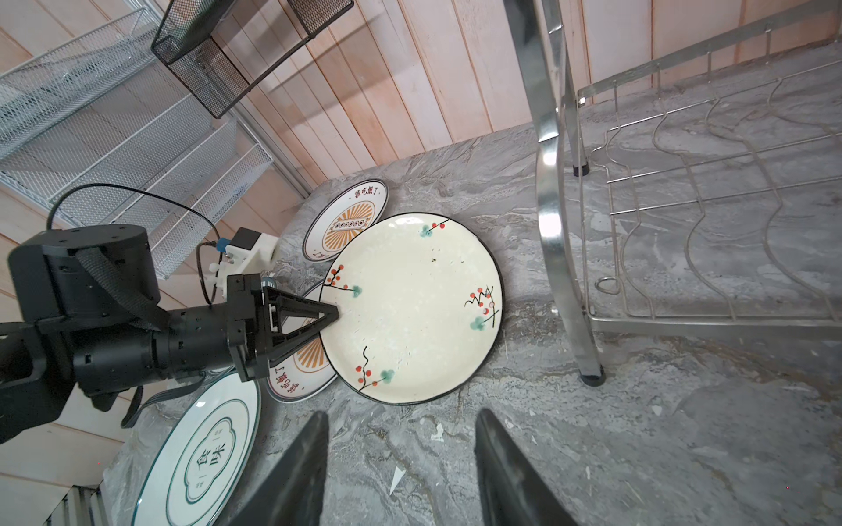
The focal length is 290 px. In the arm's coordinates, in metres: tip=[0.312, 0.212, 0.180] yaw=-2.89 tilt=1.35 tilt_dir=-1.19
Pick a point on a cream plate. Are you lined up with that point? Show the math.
Cream plate: pixel (410, 309)
Spot straight below the gripper: (530, 518)
Gap right in the image: about -0.070 m
Gap up in the image: about 0.177 m
Image right, in the arm's axes = (cos(yaw), sin(yaw)) = (cos(-2.89), sin(-2.89)) = (-0.969, -0.249)
Image up, in the arm's axes = (-sin(yaw), cos(yaw)) = (0.249, -0.969)
Move = gap right * image right + gap up * image up = -0.070 * (-0.969, -0.249) + 0.177 * (0.249, -0.969) = (0.112, -0.154) m
Goal = tip + move = (0.312, 0.212) + (0.112, -0.154) = (0.424, 0.058) m
Distance to move = sqrt(0.112^2 + (-0.154)^2) = 0.190 m
Lined up (within 0.02 m)? 0.190 >= 0.02, so no
